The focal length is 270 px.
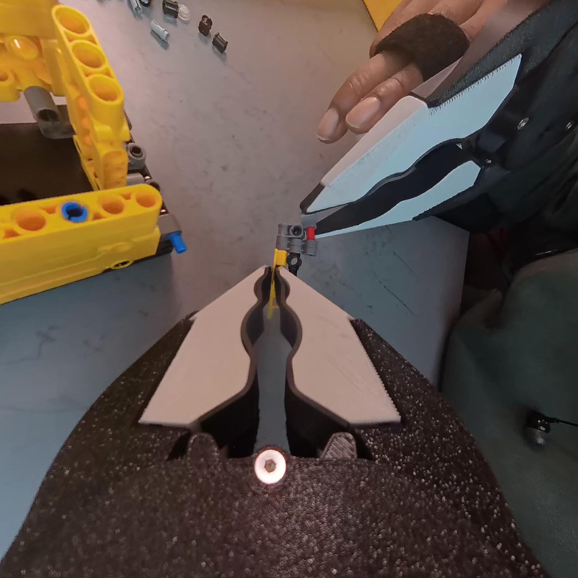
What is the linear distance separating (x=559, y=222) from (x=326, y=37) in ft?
0.944

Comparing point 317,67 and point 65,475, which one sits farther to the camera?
point 317,67

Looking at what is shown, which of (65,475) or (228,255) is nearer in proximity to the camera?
(65,475)

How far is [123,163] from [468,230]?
354 millimetres

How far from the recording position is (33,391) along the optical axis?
0.328 feet

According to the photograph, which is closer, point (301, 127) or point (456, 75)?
point (456, 75)

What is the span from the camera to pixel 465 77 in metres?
0.111

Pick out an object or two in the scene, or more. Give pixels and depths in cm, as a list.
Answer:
- red axle (310, 233): 15.0 cm
- black pin (294, 262): 15.3 cm
- grey table (234, 114): 18.3 cm

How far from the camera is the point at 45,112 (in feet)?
0.302

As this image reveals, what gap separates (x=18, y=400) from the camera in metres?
0.097

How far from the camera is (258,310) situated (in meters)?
0.102

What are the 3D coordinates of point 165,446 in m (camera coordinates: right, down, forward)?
(-0.027, 0.035, 0.057)

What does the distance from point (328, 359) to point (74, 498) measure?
64 millimetres

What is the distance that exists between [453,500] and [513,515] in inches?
7.54

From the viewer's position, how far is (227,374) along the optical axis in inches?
2.92

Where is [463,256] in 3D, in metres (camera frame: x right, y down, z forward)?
(0.193, -0.035, 0.310)

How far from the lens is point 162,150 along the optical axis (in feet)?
0.492

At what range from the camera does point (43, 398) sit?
0.332 ft
